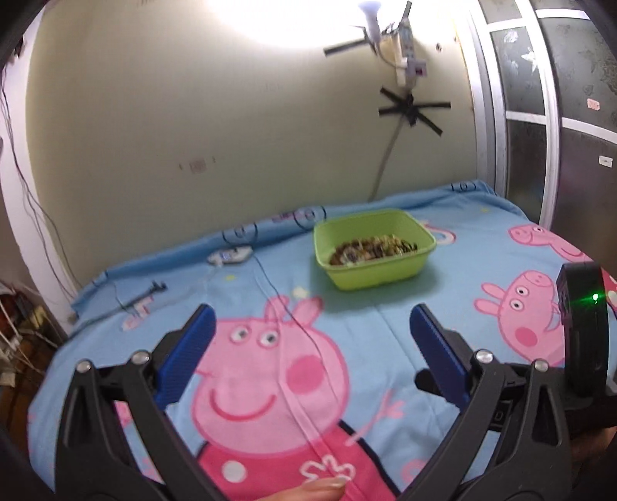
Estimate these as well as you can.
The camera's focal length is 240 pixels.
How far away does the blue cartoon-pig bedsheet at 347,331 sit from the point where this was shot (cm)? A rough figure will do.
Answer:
Around 26 cm.
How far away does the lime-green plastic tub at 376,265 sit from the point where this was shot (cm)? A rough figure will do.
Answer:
Around 29 cm.
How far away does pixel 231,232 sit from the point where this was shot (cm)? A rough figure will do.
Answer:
Around 49 cm.
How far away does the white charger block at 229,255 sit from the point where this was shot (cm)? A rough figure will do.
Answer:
Around 48 cm.
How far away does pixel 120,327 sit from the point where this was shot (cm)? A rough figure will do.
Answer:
Around 32 cm.
